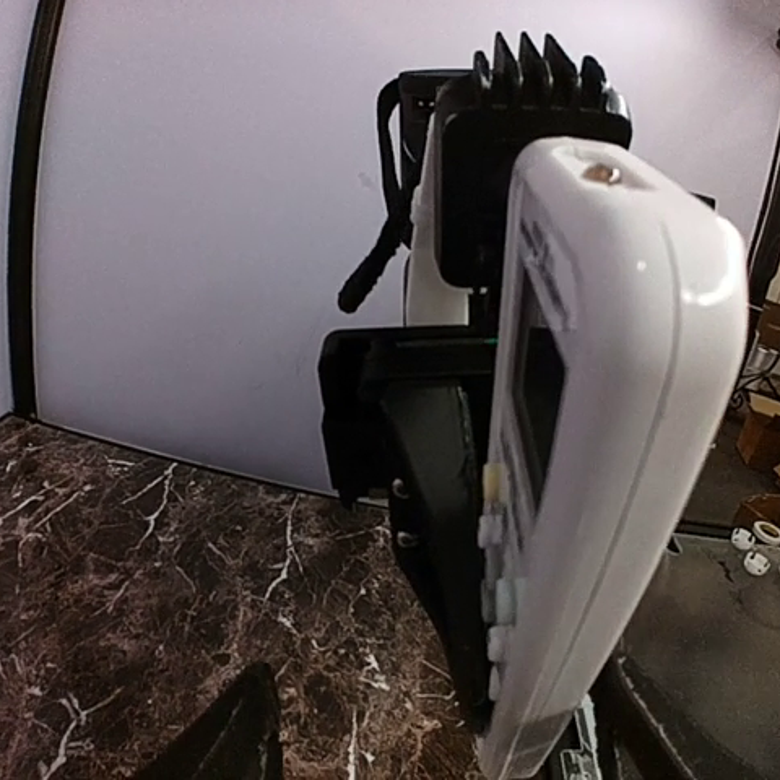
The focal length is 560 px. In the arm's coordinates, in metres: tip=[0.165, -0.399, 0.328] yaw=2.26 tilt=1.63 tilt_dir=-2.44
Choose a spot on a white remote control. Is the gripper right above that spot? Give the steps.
White remote control: pixel (623, 332)
Going straight down, the gripper lands at: (440, 687)
Error right in the image ≈ -0.001 m
Error up in the image ≈ -0.026 m (as if seen from straight overhead; perspective puts the point's pixel above the landing spot)
Image right, in the arm's axes = (cos(yaw), sin(yaw)) = (cos(2.26), sin(2.26)) = (-0.636, 0.772)
Image up, in the arm's axes = (-sin(yaw), cos(yaw)) = (-0.772, -0.636)
Move = error right · image right + error up · image up = -0.001 · (-0.636, 0.772) + (-0.026) · (-0.772, -0.636) = (0.021, 0.016) m
Goal = tip + move = (0.165, -0.399) + (0.021, 0.016) = (0.186, -0.383) m
Length of the move = √(0.021² + 0.016²) = 0.026 m
Lined up (within 0.02 m)? 0.026 ≥ 0.02, so no
